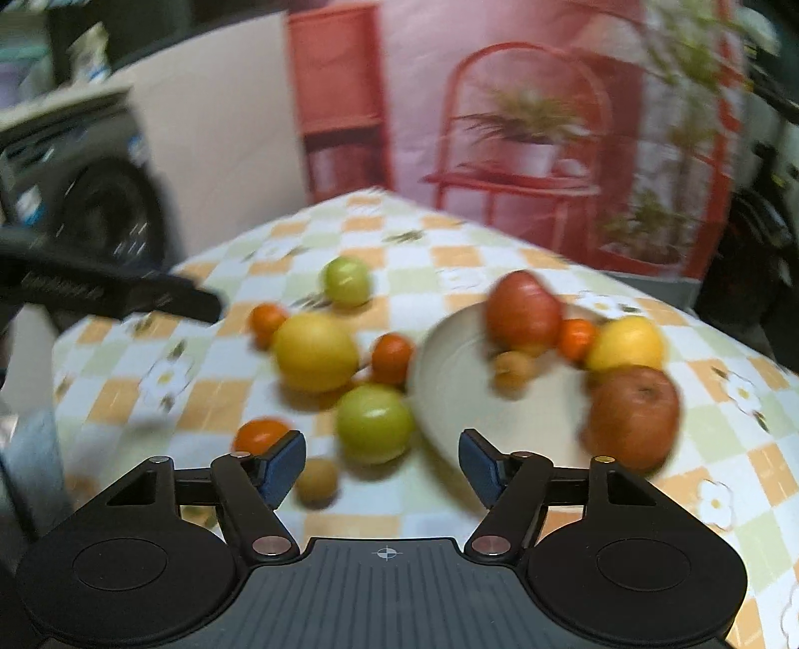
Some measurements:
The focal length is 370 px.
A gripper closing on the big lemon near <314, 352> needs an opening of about 6 cm.
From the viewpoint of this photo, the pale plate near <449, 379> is 26 cm away.
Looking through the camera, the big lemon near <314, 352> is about 24 cm away.
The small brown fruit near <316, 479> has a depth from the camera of 19 cm.
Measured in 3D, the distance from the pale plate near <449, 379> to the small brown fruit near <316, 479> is 12 cm.
